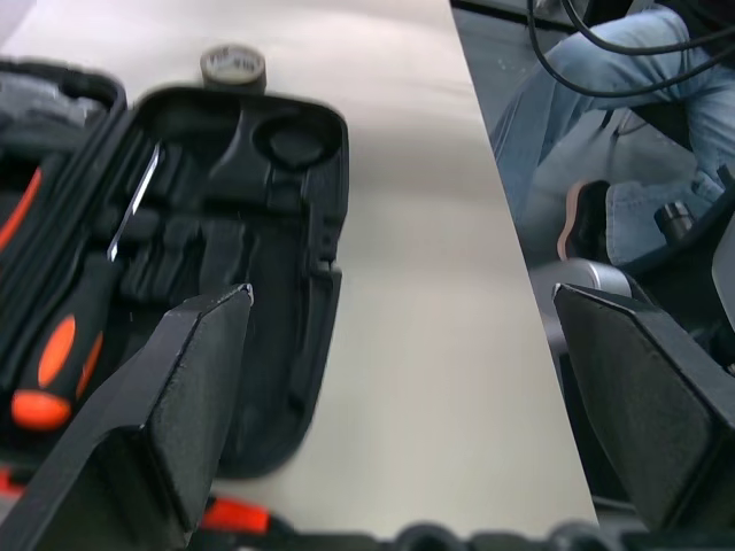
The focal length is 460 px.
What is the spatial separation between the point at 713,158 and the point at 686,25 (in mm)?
261

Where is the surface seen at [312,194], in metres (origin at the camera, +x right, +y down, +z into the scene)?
(-0.033, -0.050, 0.272)

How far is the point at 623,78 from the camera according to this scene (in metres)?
0.845

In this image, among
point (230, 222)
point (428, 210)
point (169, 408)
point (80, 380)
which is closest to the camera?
point (169, 408)

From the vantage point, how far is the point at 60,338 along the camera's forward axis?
20.2 cm

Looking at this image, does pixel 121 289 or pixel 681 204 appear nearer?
pixel 121 289

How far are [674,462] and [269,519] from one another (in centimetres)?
16.6

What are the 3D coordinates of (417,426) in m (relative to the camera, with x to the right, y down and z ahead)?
(0.025, 0.074, 0.230)

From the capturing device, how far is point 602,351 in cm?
8.5

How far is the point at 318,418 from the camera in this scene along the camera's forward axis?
225mm

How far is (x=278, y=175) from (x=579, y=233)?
35.84 inches

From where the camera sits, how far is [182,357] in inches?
2.68

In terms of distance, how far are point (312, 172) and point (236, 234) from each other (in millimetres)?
67

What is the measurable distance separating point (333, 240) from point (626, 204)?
91.6 centimetres

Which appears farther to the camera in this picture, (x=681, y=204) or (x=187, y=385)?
(x=681, y=204)

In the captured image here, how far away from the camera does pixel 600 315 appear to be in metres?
0.087

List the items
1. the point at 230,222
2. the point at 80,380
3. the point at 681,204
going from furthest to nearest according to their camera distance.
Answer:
the point at 681,204, the point at 230,222, the point at 80,380

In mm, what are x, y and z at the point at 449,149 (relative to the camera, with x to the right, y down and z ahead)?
(63, -100, 352)

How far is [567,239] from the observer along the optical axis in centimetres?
102.3

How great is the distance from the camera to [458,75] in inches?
16.21

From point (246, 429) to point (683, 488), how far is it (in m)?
0.174

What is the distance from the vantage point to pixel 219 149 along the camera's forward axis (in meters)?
0.293
